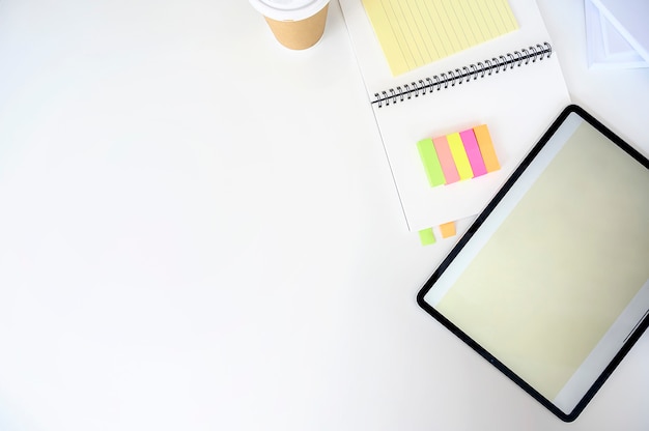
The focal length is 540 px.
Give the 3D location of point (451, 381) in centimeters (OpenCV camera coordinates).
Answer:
(18, 23, 76)

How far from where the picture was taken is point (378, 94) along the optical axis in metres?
0.76

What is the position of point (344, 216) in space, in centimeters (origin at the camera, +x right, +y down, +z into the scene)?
(3, 0, 76)

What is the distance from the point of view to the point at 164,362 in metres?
0.75

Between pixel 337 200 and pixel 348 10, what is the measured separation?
27 cm

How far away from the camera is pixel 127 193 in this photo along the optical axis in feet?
2.48

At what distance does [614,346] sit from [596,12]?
0.48 meters

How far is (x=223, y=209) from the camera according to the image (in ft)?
2.49

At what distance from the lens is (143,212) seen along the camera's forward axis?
76 cm

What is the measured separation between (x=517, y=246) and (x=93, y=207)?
0.60 meters

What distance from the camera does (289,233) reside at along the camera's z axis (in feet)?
2.48

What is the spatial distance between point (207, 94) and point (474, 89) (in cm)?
38

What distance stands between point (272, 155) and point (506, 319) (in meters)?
0.40

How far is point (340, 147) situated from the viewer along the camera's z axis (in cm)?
77

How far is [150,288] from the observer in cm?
75

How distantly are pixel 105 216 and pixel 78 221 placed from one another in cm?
4

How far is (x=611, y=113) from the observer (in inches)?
30.9

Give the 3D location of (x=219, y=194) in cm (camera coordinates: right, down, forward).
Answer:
(-15, -3, 76)
